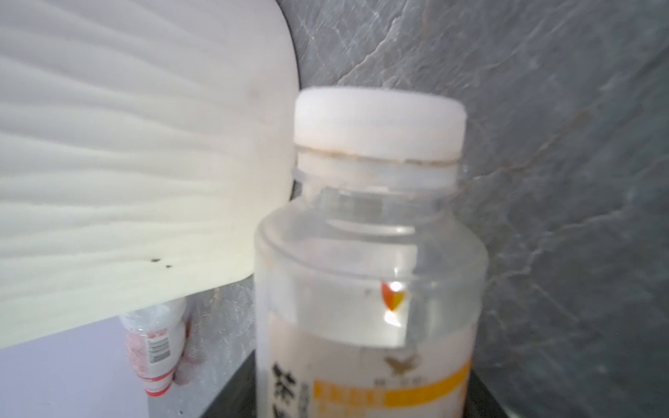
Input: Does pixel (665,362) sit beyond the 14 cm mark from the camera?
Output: no
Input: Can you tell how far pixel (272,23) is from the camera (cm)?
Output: 15.3 cm
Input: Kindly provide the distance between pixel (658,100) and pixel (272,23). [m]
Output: 0.159 m
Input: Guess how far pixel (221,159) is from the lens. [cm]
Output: 13.0 cm
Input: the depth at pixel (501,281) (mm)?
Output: 90 mm
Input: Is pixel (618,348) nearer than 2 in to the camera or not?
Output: no
